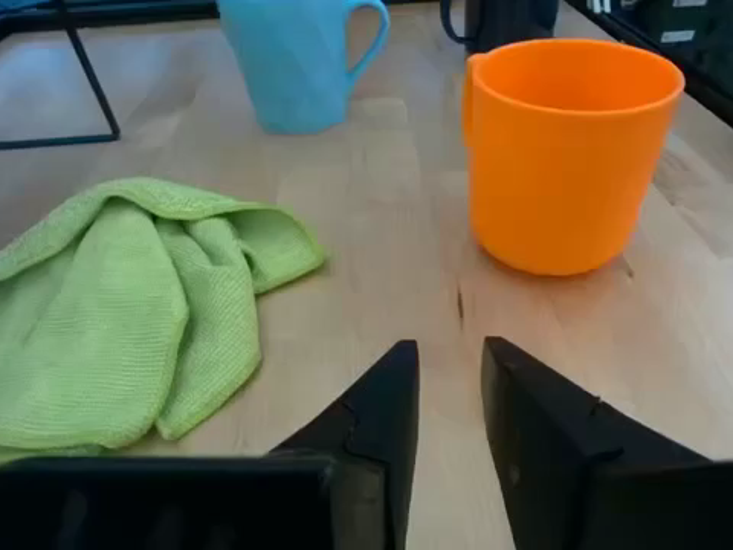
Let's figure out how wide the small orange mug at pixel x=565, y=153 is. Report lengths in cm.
8.1 cm
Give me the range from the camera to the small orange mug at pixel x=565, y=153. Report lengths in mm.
191 mm
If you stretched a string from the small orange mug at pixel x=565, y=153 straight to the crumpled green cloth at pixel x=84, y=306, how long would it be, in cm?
21.2 cm
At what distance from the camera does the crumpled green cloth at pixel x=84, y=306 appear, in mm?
214 mm
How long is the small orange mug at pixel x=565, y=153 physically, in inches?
4.5 in
